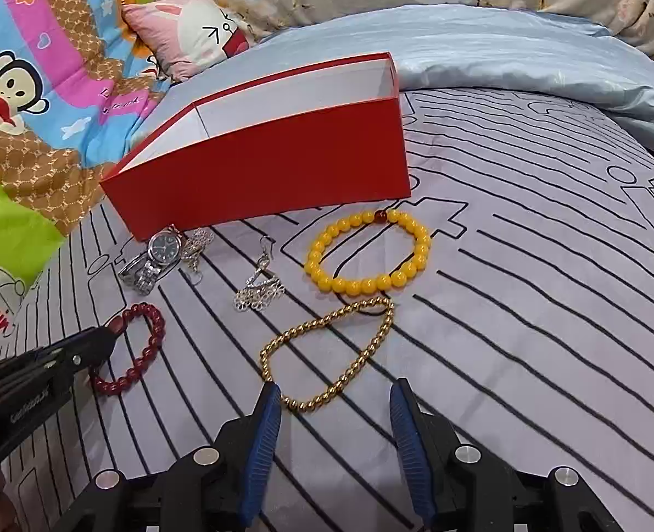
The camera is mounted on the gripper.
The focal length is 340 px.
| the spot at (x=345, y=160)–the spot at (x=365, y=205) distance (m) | 0.032 |
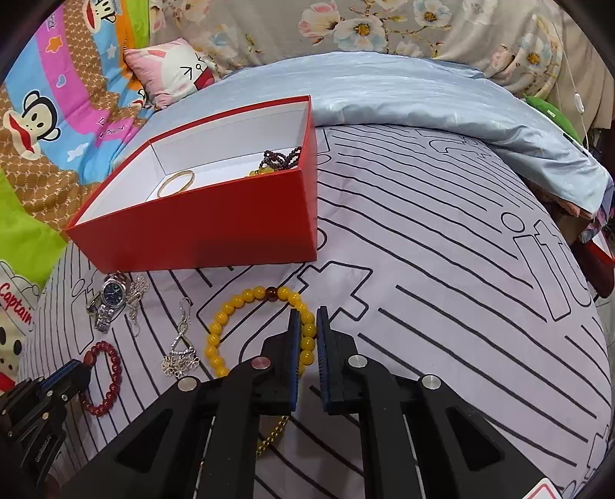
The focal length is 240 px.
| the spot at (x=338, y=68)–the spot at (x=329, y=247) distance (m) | 0.707 |
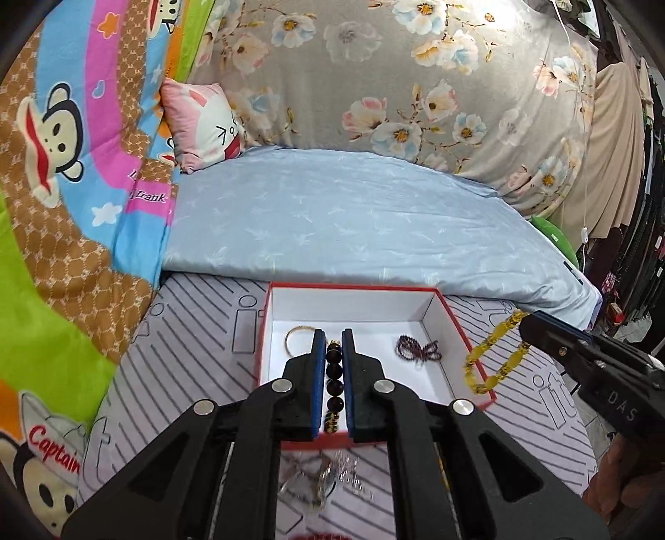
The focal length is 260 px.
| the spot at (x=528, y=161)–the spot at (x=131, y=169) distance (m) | 1.467 |
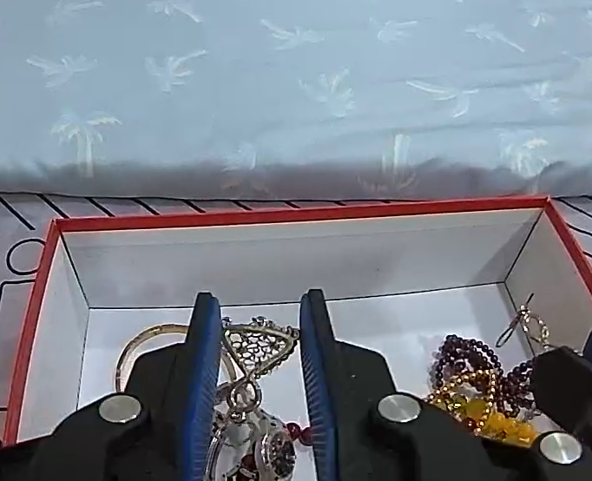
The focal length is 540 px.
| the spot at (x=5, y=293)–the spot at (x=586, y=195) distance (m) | 0.361 |
